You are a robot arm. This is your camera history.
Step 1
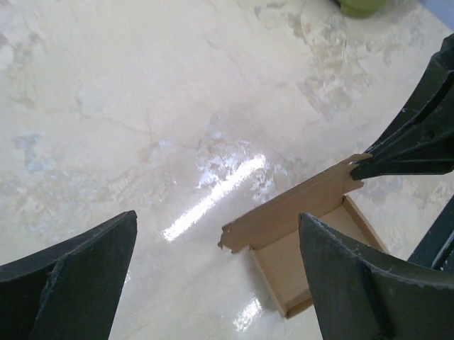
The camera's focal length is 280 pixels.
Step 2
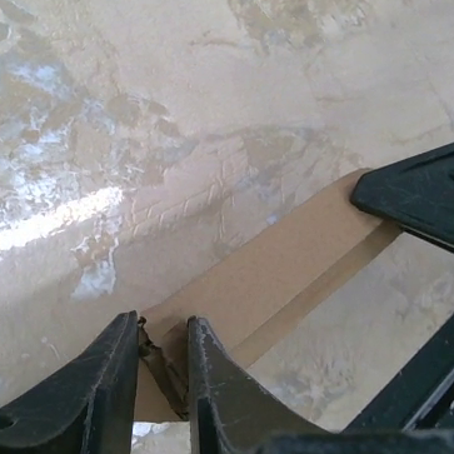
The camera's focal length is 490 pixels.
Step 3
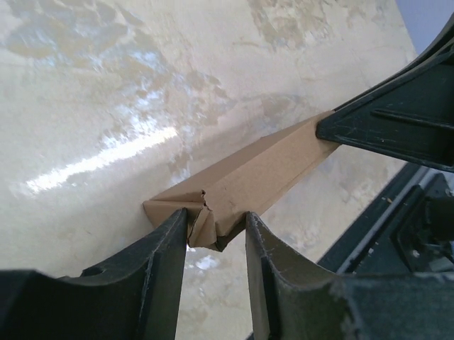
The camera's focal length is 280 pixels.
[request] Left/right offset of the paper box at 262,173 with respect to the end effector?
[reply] Right by 2.6 centimetres.
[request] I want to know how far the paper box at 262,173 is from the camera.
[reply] 15.8 centimetres.
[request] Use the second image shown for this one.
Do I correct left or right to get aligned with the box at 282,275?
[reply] Right.
